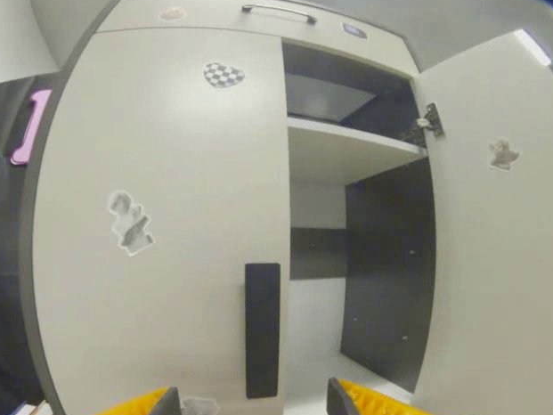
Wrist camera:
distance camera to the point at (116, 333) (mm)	216
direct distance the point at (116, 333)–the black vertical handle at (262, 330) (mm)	144
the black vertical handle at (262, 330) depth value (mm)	222
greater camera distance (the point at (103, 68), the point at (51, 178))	point at (103, 68)
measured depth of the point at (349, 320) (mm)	578
